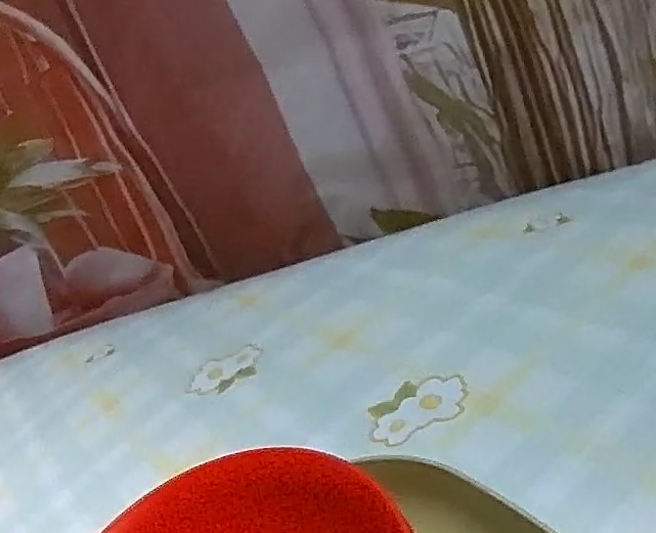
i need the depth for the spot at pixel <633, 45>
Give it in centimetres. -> approx. 45.2 centimeters
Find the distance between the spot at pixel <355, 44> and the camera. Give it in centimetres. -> approx. 50.6 centimeters
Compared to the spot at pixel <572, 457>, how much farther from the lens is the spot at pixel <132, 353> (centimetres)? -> approx. 23.8 centimeters
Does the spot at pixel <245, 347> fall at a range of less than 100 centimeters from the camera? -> yep
